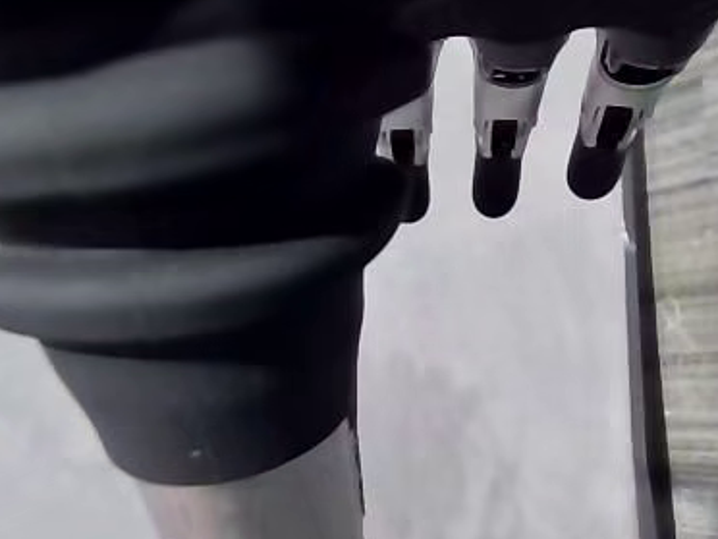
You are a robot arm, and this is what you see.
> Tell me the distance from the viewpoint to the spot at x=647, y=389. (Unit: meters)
0.558 m
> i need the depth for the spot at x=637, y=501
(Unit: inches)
20.2 in
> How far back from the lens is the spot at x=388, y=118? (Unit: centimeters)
13.0 cm
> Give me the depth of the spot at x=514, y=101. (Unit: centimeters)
13.9 cm
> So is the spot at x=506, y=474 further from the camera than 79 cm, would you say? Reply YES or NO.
NO
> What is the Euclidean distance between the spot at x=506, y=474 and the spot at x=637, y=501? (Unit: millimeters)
239 mm
